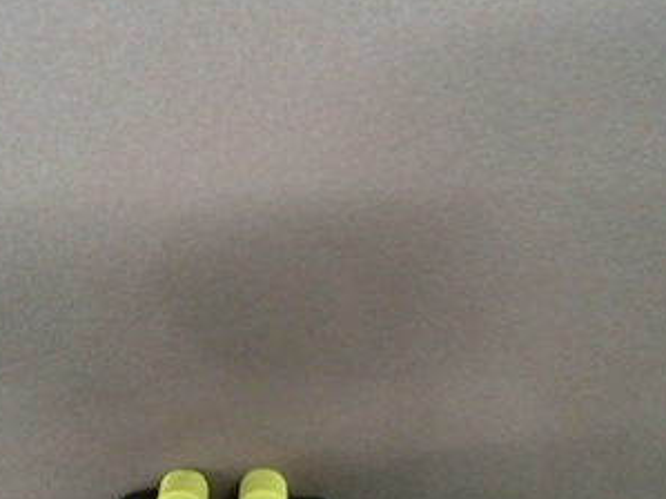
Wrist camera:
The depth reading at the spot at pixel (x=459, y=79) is 12.9 centimetres.
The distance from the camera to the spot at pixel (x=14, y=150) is 13.0 centimetres.
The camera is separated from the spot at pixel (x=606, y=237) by 13.6 centimetres.
